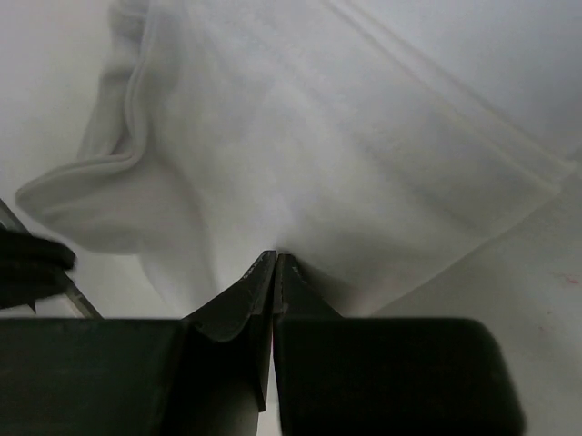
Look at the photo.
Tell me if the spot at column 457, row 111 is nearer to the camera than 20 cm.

Yes.

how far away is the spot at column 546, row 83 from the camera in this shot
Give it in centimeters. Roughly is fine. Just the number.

10

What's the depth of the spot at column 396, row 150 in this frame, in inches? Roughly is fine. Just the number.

5

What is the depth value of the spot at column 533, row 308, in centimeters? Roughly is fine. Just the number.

12

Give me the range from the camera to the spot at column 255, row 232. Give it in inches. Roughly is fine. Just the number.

7

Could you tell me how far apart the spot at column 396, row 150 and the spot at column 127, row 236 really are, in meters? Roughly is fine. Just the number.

0.18

